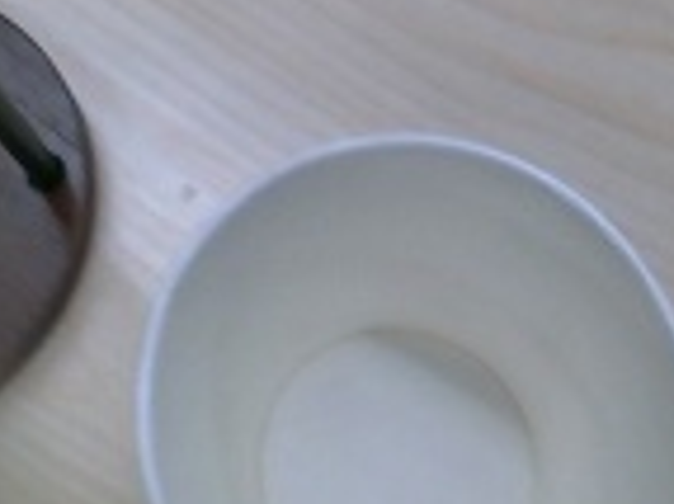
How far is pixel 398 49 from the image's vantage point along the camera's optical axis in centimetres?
23.4

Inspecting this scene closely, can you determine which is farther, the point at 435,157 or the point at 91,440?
the point at 91,440

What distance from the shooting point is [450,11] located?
23.6 centimetres

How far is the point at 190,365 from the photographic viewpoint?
15.0 cm

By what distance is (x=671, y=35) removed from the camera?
0.23m

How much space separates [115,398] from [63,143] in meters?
0.06

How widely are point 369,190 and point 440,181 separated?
0.01 m

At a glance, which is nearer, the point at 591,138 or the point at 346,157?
the point at 346,157

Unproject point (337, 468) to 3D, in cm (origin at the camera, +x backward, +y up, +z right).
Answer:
(-20.7, -4.2, 0.0)

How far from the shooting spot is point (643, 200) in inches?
8.74

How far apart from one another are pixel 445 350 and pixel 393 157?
0.254ft

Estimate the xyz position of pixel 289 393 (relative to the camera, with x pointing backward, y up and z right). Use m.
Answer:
(-0.211, -0.028, -0.010)

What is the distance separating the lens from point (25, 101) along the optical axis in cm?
21.9

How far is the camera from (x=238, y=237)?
0.15m

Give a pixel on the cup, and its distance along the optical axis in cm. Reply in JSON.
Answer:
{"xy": [431, 412], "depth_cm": 21.0}

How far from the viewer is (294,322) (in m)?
0.21

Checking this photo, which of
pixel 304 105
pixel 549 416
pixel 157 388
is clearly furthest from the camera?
pixel 304 105

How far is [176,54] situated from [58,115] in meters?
0.03
